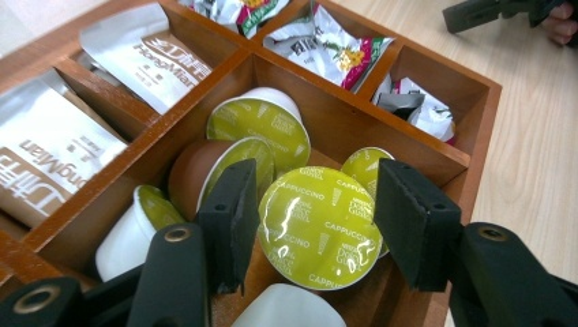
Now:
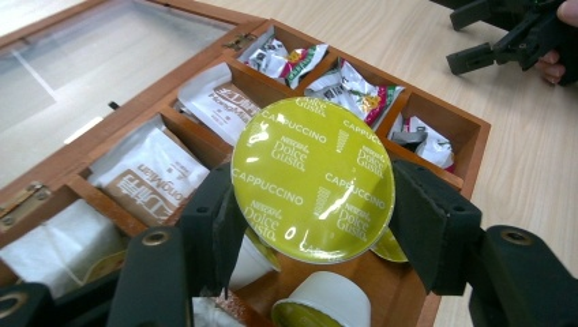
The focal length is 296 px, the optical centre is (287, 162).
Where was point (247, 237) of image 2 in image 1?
hidden
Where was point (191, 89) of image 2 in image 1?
[104, 35]
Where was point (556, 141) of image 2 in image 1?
[567, 109]
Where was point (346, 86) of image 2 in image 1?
[321, 38]
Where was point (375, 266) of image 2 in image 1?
hidden
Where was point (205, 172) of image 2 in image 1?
[124, 150]
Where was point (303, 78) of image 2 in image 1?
[263, 25]
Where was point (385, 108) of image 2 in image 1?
[369, 65]
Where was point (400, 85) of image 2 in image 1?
[388, 36]
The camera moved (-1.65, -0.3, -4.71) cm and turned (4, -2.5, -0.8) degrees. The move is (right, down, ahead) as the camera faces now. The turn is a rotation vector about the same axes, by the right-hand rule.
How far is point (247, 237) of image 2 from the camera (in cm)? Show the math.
In image 1: hidden, so can't triangulate
Depth ~ 14.4 cm
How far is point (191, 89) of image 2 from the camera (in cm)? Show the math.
In image 1: (104, 35)
Lens distortion: small
Corrected for the turn = (104, 35) rotated by (-4, 2.5, 0.8) degrees = (127, 59)
Disparity in x = 127 - 191 = -64 px
Pixels from centre = 127 - 287 = -160 px
Depth = (focal length * move right - pixels from centre * move ahead) / disparity = (296 * (-1.65) - (-160) * (-4.71)) / (-64) = (-488.4 - 753.6) / (-64) = -1242 / (-64) = 19.4 cm
